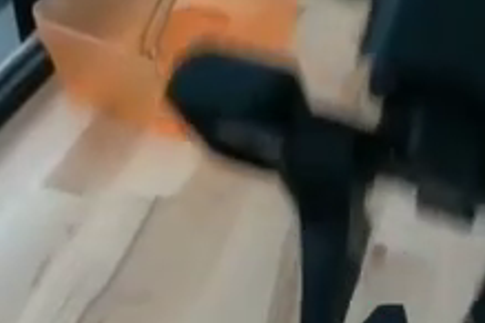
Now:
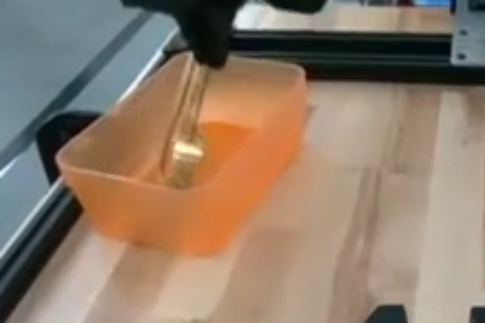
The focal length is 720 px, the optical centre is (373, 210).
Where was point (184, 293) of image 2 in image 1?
[150, 169]
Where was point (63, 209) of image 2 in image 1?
[33, 66]
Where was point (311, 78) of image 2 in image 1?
out of view
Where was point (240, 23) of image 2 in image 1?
out of view
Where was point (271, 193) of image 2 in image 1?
hidden
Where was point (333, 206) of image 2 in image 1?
hidden
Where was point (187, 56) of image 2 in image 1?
out of view
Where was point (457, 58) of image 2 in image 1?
out of view
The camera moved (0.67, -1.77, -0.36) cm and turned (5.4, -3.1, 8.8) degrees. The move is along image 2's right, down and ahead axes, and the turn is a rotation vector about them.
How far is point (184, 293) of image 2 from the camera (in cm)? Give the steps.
Match in image 1: (150, 169)
Lens distortion: small
Without the rotation = (150, 169) rotated by (-5.4, 3.1, -8.8) degrees = (193, 268)
Shift in y = 268 - 293 = -25 px
Pixels from centre = 268 - 210 = 58 px
Depth = (focal length · move down - pixels from centre · move ahead) / shift = (720 · (-1.77) - 58 · (-0.36)) / (-25) = (-1274.4 - (-20.88)) / (-25) = -1253.52 / (-25) = 50.1 cm
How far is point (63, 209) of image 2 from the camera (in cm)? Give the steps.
Match in image 1: (33, 66)
Lens distortion: small
Without the rotation = (33, 66) rotated by (-5.4, 3.1, -8.8) degrees = (71, 186)
Shift in y = 186 - 209 = -23 px
Pixels from centre = 186 - 210 = -24 px
Depth = (focal length · move down - pixels from centre · move ahead) / shift = (720 · (-1.77) - (-24) · (-0.36)) / (-23) = (-1274.4 - 8.64) / (-23) = -1283.04 / (-23) = 55.8 cm
